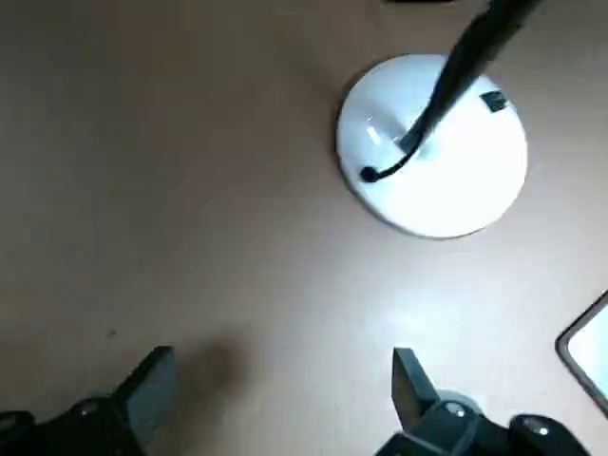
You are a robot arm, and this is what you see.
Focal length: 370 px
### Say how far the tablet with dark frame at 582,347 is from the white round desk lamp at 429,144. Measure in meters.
Roughly 0.172 meters.

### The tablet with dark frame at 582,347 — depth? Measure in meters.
Roughly 0.246 meters from the viewpoint.

